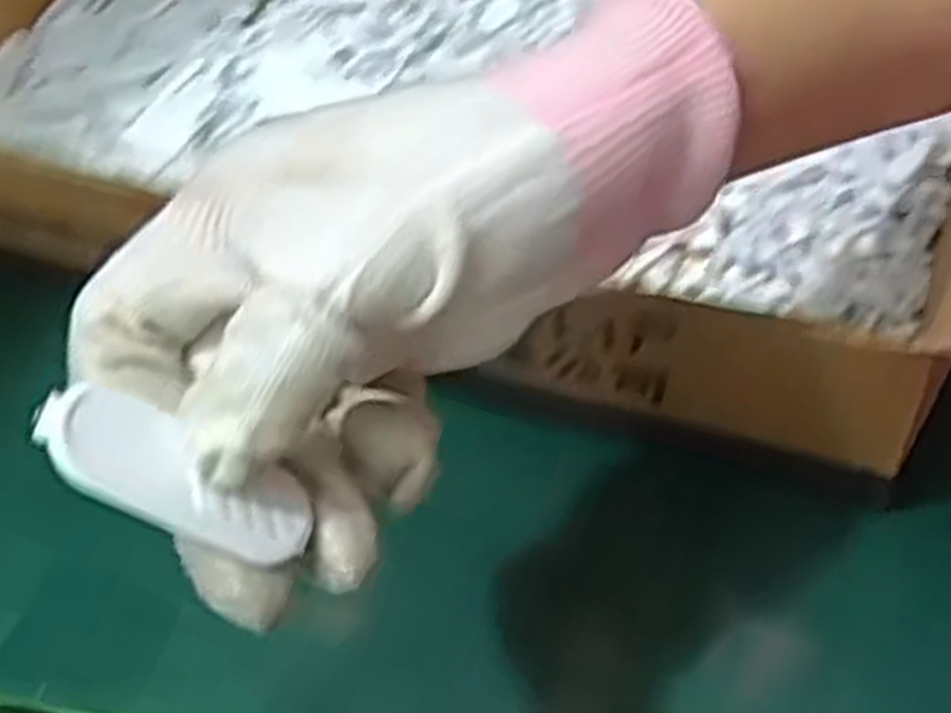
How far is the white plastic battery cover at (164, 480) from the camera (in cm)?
19.3
